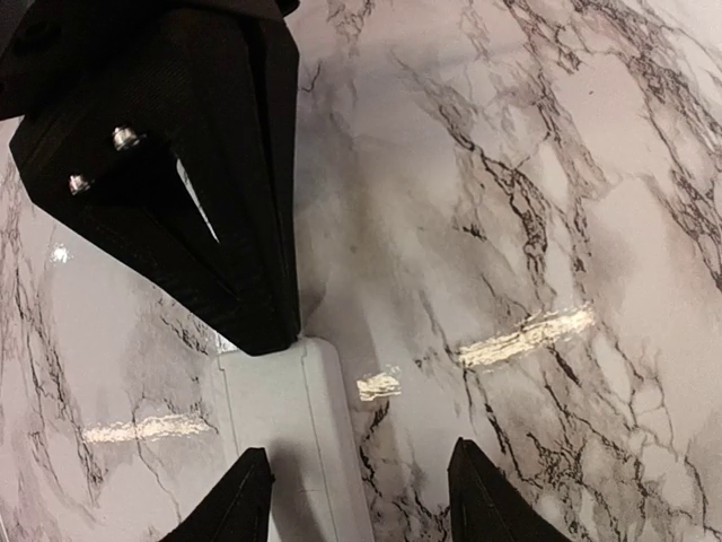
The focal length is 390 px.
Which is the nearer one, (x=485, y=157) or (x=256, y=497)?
(x=256, y=497)

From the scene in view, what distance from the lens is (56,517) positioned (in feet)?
0.418

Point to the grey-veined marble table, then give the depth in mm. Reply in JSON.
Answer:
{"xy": [542, 169], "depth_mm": 118}

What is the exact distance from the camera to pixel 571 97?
0.120 m

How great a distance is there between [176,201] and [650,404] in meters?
0.158

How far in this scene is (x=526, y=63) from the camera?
0.415ft

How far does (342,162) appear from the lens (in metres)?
0.132

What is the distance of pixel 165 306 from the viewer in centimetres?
13.5

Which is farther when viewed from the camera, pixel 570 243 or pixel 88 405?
pixel 88 405

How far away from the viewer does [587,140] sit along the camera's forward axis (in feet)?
0.381

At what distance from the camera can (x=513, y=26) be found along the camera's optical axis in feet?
0.430

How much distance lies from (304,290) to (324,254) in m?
0.013

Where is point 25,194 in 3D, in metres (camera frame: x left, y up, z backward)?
(0.195, 0.044, -0.172)

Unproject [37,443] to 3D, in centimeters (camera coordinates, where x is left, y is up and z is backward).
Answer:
(15.8, -8.8, -13.7)

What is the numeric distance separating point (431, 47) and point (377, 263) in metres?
0.090

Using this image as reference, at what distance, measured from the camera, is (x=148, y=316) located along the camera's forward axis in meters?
0.135

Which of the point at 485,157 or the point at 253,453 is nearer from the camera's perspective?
the point at 253,453
